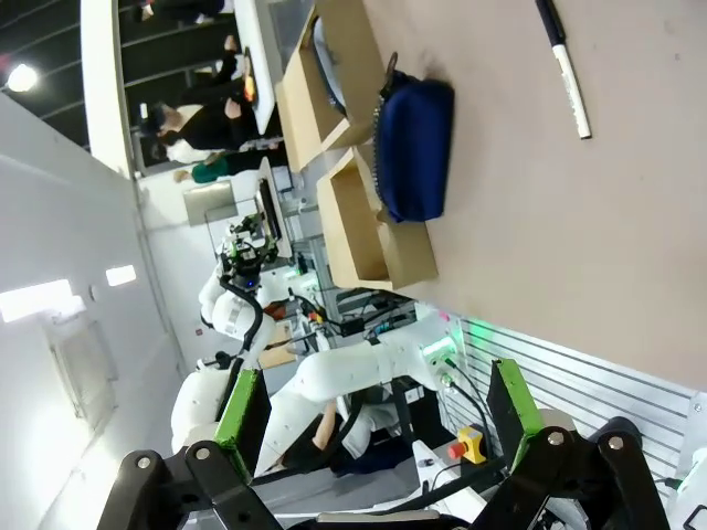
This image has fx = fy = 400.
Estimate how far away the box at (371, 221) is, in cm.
66.9
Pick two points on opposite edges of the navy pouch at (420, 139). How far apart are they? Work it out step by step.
True size ≈ 10.1 cm
Edges: (374, 135), (449, 142)
Apparent size = √((449 − 374)² + (142 − 135)²) = 75 px
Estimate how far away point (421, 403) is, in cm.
241.9
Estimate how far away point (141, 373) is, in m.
3.70
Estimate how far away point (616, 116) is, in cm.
26.5
